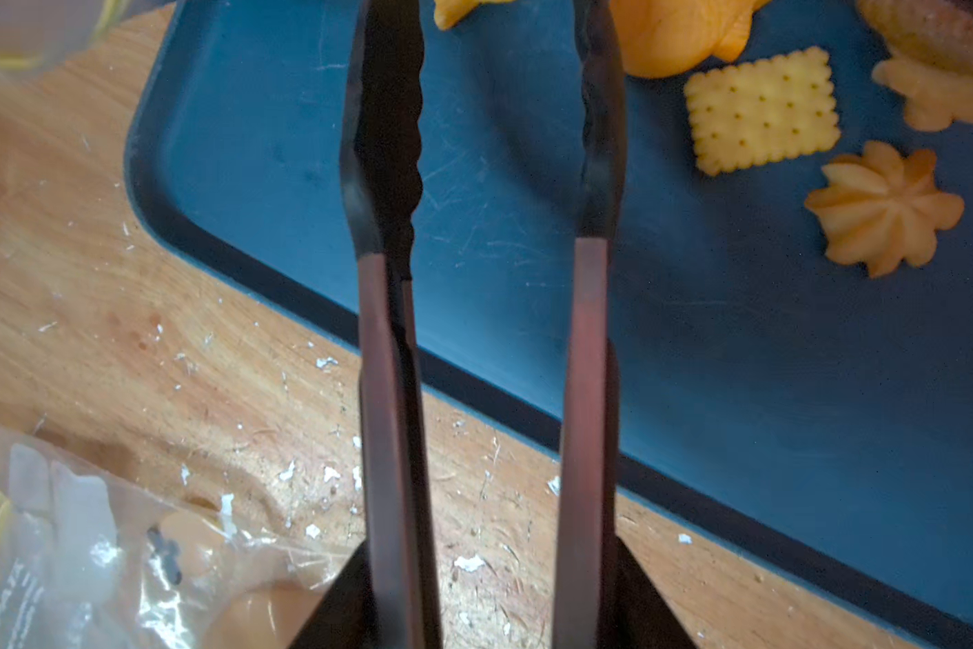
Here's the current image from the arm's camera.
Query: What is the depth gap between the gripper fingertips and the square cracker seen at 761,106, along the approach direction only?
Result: 0.108 m.
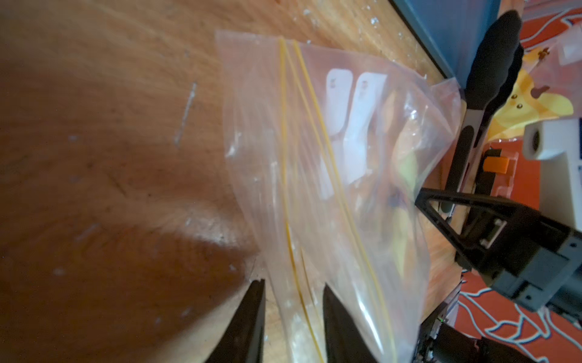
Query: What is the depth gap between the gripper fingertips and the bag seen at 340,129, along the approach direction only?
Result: 0.054 m.
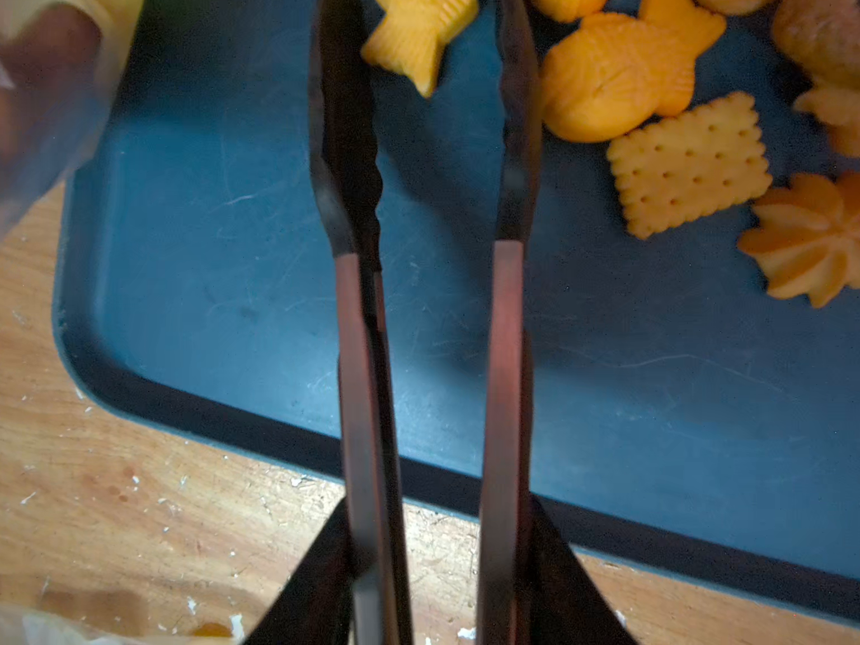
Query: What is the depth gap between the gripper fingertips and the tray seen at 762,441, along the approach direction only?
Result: 0.042 m.
